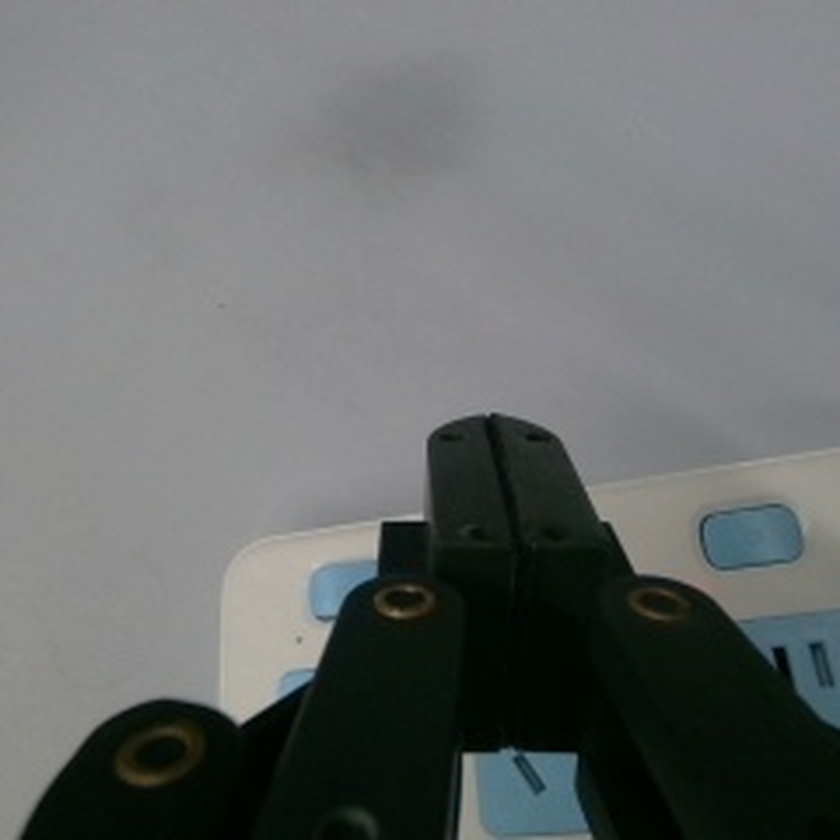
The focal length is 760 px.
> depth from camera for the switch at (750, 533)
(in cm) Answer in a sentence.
The switch at (750, 533) appears at a camera distance of 14.9 cm.
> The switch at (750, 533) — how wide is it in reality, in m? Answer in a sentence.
The switch at (750, 533) measures 0.011 m across.
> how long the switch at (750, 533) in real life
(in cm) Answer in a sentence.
The actual length of the switch at (750, 533) is close to 1.9 cm.
